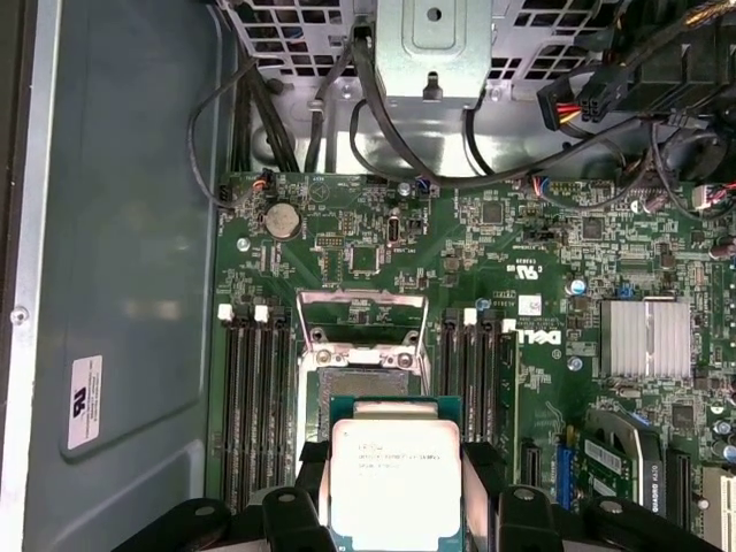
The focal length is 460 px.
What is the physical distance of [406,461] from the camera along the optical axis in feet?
0.47

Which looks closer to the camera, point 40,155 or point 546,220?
point 40,155

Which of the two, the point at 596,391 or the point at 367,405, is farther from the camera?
the point at 596,391

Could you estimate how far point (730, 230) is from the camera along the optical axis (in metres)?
0.26

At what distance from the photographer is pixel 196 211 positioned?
24.6 cm

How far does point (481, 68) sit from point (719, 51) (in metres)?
0.10

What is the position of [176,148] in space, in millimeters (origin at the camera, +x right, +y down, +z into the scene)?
(-93, -65, 220)

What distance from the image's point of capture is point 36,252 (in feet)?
0.40

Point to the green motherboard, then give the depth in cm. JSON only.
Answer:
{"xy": [483, 247], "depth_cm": 26.5}

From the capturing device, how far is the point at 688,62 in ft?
0.63

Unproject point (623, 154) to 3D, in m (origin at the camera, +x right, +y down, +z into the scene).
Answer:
(0.152, -0.076, 0.269)

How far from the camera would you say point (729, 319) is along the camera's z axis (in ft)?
0.84

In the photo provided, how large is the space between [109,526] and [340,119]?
0.24 meters

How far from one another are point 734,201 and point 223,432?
322 millimetres

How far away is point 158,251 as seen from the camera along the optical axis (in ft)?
0.67

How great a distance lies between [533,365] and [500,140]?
0.14m

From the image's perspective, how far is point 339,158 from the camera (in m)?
0.28

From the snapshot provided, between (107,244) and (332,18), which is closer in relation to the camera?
(107,244)

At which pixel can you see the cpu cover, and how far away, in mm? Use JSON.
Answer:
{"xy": [362, 308], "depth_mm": 266}
